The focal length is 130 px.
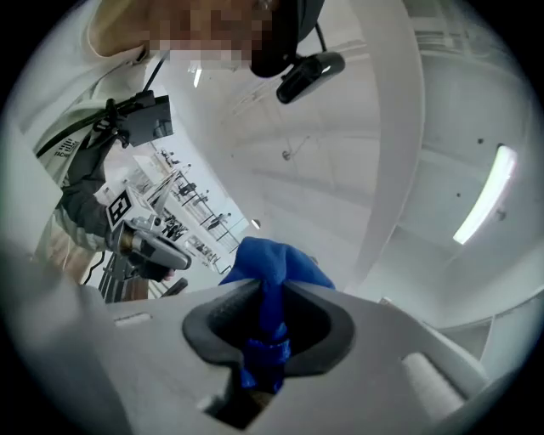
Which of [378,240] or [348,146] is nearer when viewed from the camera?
[378,240]

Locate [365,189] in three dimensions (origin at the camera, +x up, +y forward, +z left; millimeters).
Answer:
(543, 2166, -1832)

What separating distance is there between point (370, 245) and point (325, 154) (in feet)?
6.67

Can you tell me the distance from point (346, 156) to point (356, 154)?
8.29 inches

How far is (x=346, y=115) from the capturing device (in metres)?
1.52

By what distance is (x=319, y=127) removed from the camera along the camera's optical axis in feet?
6.67

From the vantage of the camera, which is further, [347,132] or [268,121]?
[268,121]

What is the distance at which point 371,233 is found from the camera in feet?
3.15

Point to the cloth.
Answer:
[274,270]

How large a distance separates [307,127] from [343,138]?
78.6cm

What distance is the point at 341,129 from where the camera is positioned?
1.76m

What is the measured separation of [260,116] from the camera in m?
2.85

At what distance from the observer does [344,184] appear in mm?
2500

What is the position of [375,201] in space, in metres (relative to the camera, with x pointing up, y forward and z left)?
(0.106, 0.765, -0.729)

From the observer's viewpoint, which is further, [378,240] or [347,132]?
[347,132]

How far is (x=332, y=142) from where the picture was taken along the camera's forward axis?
205.9 centimetres

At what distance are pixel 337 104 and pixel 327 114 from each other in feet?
0.83

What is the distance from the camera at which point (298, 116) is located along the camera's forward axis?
216.3cm
